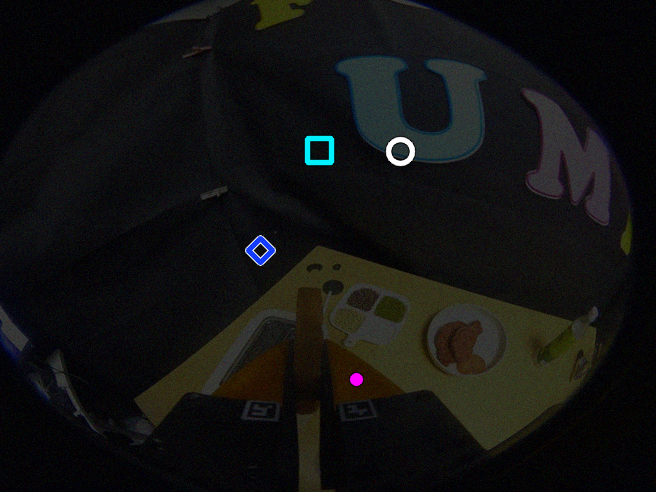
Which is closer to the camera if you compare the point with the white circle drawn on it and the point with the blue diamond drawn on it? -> The point with the white circle drawn on it sits closer.
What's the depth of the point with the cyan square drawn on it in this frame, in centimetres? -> 57.3 cm, roughly.
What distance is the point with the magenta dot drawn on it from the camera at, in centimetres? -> 8.8 cm from the camera.
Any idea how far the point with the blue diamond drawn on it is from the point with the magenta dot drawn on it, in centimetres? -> Somewhere around 91.2 cm.
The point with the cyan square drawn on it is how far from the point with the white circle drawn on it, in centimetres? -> Estimated: 23.0 cm.
